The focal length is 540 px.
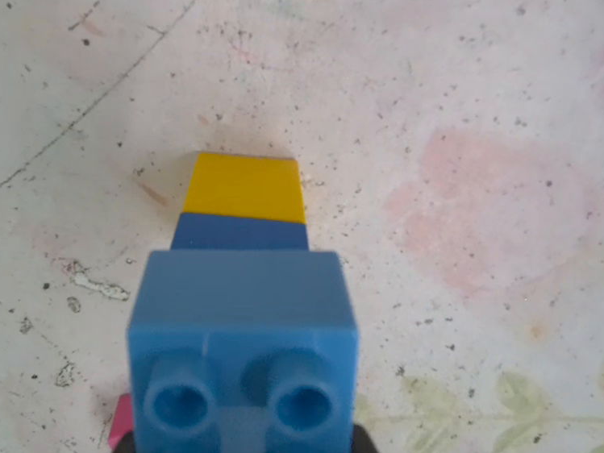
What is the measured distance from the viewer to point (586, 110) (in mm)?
173

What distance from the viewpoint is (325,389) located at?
75mm

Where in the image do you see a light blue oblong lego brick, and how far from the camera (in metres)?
[243,330], 0.075 metres

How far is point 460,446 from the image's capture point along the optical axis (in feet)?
0.76

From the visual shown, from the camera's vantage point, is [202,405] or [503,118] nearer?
[202,405]

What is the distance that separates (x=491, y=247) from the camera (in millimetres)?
192

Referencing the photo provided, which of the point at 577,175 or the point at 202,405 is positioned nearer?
the point at 202,405

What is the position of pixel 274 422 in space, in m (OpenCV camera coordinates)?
(-0.004, 0.024, 0.075)

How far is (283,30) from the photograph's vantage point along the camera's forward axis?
15.3 centimetres

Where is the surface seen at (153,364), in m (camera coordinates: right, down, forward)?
(-0.021, 0.017, 0.076)

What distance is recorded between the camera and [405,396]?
0.22 meters

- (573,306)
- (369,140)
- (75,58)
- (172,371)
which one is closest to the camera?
(172,371)

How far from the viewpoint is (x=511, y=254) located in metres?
0.19

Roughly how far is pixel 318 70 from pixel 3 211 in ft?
0.36

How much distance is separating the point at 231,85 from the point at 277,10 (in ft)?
0.08

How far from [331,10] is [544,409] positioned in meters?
0.17

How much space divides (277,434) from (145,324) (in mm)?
24

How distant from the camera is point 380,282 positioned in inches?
7.67
